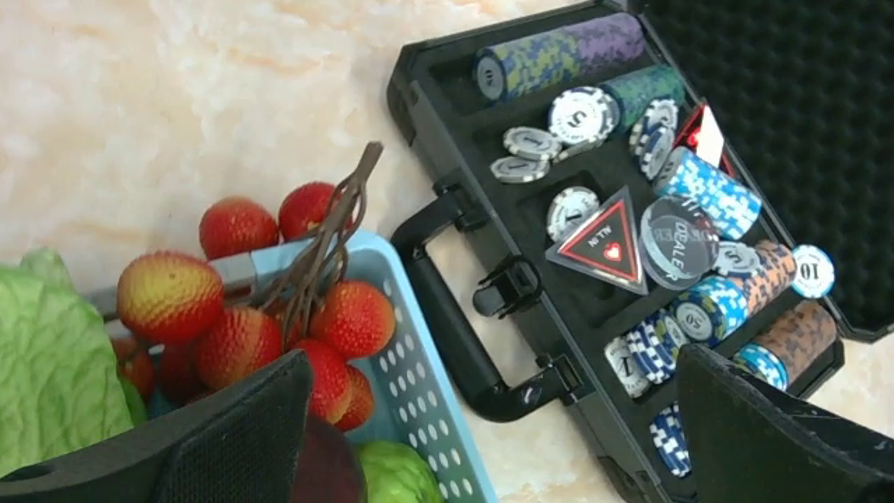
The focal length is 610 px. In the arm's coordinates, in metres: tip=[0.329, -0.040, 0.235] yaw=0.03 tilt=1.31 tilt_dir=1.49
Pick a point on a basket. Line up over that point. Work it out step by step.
Basket: pixel (419, 418)
Going straight down, the gripper lands at: (366, 451)
Error right in the picture ≈ 0.029 m
Error up in the picture ≈ 0.021 m
Picture right, in the arm's axes = (cos(yaw), sin(yaw)) = (cos(0.03), sin(0.03)) = (1.000, 0.030)
Picture up, in the arm's axes = (-sin(yaw), cos(yaw)) = (-0.030, 1.000)
Move = error right × picture right + error up × picture up = 0.029 × (1.000, 0.030) + 0.021 × (-0.030, 1.000) = (0.028, 0.022) m
Target = tip + move = (0.329, -0.040) + (0.028, 0.022) = (0.357, -0.018) m
Distance to move = √(0.028² + 0.022²) = 0.036 m
Lined up before moving (within 0.02 m)? 0.036 ≥ 0.02, so no
